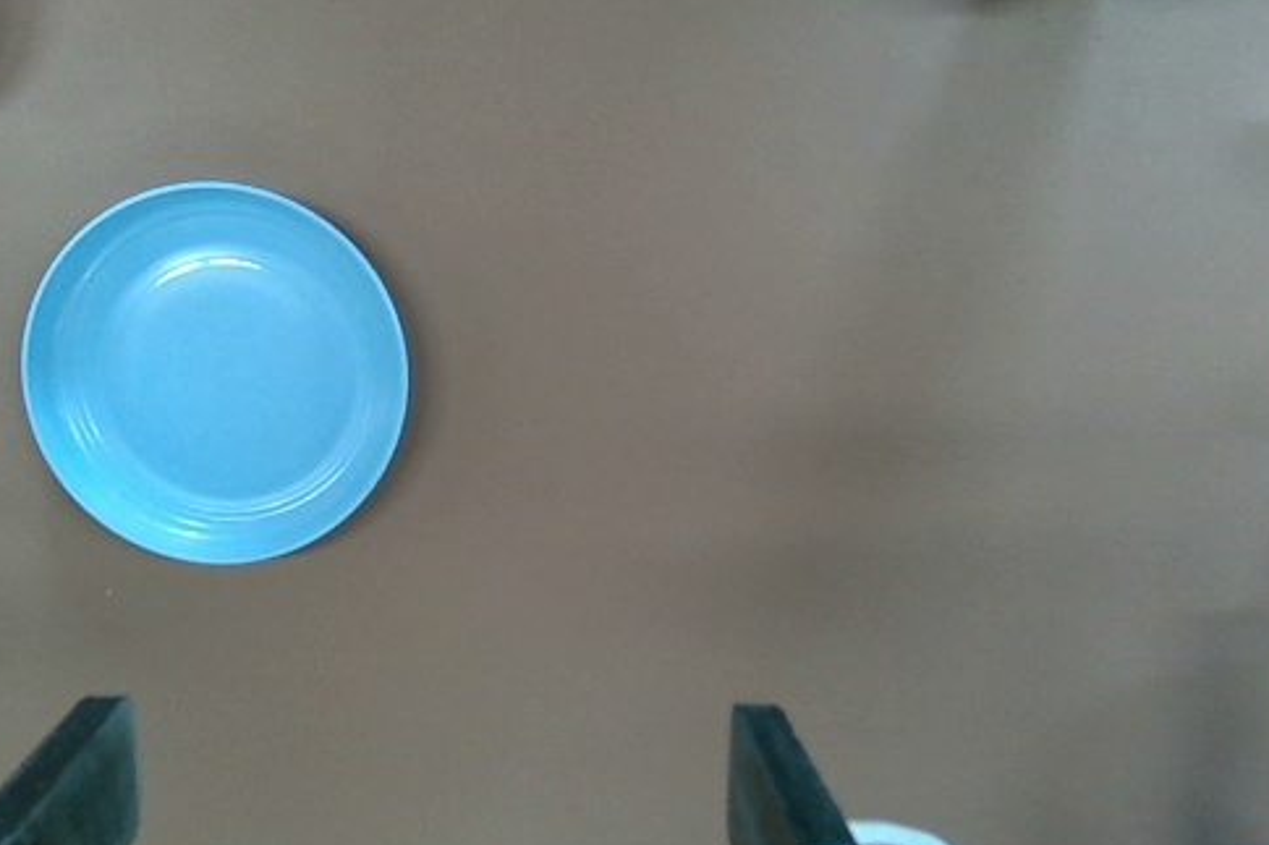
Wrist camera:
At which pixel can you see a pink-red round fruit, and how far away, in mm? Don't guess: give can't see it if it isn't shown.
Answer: can't see it
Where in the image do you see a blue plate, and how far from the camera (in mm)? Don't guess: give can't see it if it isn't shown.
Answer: x=215, y=375, 535 mm
